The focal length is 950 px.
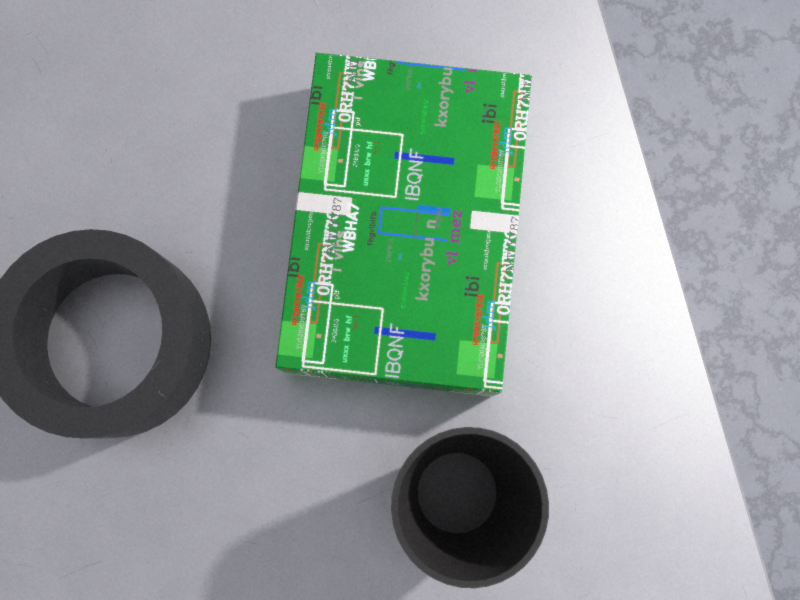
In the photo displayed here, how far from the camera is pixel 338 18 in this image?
0.55 metres

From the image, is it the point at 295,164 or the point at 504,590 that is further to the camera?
the point at 295,164

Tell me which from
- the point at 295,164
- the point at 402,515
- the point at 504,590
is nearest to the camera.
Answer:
the point at 402,515

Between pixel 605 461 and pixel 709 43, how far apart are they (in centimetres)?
108.2

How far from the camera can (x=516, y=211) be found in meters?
0.49

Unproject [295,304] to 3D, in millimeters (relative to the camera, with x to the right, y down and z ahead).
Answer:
(-53, 2, 480)

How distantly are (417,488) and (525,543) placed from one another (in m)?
0.10

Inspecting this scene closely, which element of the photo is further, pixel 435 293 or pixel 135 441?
pixel 135 441

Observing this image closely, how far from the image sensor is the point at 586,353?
1.726 ft

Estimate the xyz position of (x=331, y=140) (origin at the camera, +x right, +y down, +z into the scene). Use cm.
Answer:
(-3.6, -8.3, 49.2)

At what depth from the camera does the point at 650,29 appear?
1.43 m

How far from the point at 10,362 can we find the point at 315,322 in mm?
155

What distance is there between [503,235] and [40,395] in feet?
0.81

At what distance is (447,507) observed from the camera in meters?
0.51

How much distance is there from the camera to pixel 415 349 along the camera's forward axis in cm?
47.6

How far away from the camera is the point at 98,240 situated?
486 millimetres

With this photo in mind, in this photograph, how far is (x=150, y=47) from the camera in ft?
1.81
